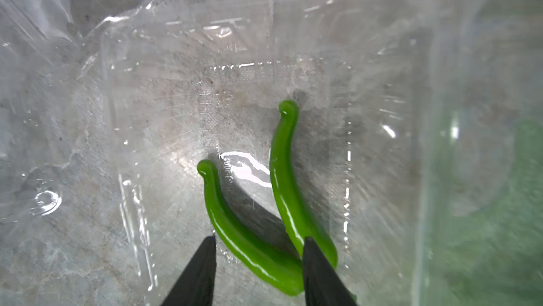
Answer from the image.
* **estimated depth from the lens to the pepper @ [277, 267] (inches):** 5.4
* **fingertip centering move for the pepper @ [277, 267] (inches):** right 0.3, then down 1.9
